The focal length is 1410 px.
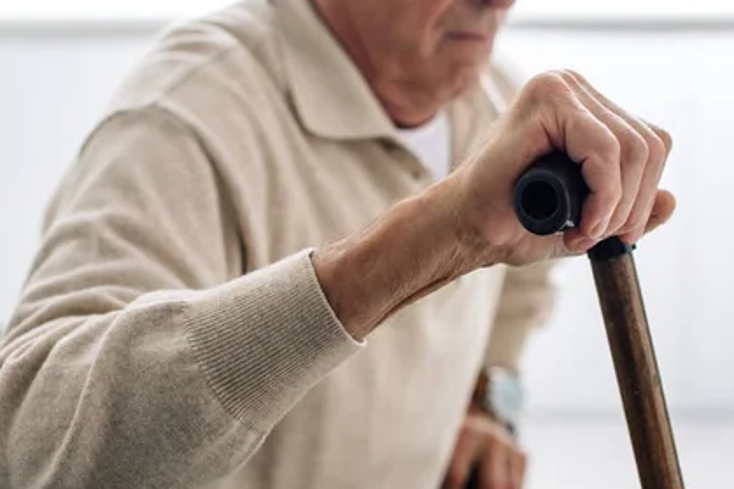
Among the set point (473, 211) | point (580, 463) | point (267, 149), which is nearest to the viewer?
point (473, 211)

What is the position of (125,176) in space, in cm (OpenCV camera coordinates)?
(-13, -4, 78)

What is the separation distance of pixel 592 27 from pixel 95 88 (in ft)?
2.95

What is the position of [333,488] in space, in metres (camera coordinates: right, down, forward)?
(-0.02, 0.16, 0.94)

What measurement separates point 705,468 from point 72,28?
4.36 feet

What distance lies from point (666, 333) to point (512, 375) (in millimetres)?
923

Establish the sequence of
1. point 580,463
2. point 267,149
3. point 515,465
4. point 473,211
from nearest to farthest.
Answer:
point 473,211
point 267,149
point 515,465
point 580,463

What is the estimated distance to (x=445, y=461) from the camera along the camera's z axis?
1109mm

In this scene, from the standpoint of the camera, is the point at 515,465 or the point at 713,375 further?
the point at 713,375

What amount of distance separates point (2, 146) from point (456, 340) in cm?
173

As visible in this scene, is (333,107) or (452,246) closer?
(452,246)

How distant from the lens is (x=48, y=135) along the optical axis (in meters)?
2.54

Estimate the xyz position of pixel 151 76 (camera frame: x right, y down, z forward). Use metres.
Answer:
(-0.13, -0.10, 0.86)

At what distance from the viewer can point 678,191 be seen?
2.23 metres

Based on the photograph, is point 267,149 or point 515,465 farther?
point 515,465

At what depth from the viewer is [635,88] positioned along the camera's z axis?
2117 millimetres

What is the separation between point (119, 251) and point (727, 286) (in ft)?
5.46

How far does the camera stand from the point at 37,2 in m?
2.48

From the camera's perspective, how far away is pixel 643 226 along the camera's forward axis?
24.7 inches

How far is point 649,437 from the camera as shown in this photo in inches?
25.6

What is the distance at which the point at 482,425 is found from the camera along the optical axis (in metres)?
1.21

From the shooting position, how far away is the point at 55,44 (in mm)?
2538

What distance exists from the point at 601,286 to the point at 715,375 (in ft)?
5.36
